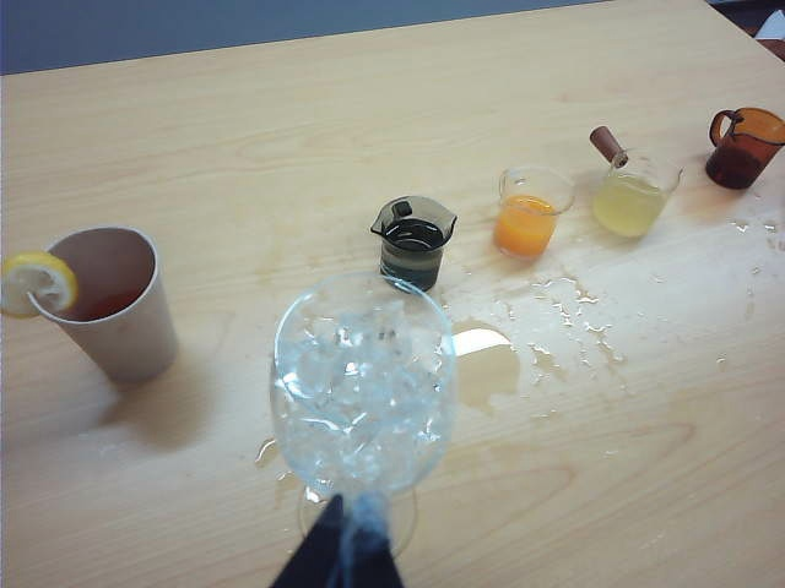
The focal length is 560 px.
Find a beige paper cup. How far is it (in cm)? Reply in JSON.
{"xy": [118, 321], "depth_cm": 32.6}
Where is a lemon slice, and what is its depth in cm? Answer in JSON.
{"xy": [42, 275], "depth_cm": 32.7}
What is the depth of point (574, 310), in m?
0.47
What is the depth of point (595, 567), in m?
0.35
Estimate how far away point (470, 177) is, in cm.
55.7
